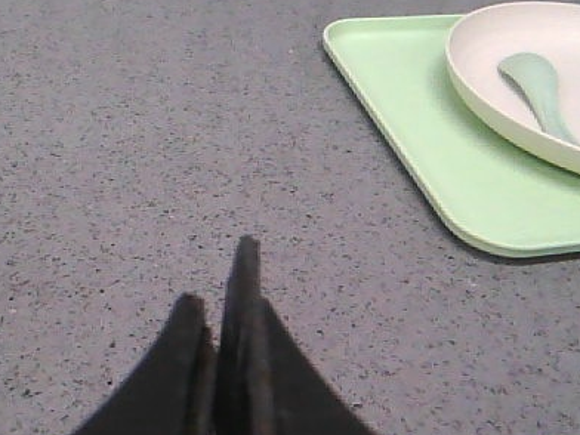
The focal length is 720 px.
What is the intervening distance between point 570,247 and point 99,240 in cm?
24.5

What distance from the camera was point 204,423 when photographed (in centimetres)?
9.5

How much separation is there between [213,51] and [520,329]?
301mm

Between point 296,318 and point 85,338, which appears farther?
point 296,318

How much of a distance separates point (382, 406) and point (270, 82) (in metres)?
0.269

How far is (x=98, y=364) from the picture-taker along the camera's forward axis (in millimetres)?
307

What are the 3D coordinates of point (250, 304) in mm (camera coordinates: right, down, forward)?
(-6, 13, 112)

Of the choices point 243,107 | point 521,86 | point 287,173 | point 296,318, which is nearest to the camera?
point 296,318

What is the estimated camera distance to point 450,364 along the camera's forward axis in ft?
1.099

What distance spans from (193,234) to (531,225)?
0.188m

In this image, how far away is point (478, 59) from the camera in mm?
541

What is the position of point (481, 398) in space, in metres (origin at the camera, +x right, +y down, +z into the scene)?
(0.081, 0.077, 0.323)

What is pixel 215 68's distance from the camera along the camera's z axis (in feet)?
1.694

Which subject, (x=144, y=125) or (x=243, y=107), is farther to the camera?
(x=243, y=107)

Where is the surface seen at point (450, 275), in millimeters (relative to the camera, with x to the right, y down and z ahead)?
(81, 29, 379)

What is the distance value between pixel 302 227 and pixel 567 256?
0.463 ft

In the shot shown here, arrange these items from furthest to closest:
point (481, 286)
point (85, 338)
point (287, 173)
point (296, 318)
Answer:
1. point (287, 173)
2. point (481, 286)
3. point (296, 318)
4. point (85, 338)

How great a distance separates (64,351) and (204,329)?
0.217 metres

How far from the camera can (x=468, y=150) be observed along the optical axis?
0.469 meters

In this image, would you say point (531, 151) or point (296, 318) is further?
point (531, 151)

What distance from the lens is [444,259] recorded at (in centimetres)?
38.8

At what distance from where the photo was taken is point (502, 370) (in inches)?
13.24

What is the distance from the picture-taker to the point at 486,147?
0.474 meters
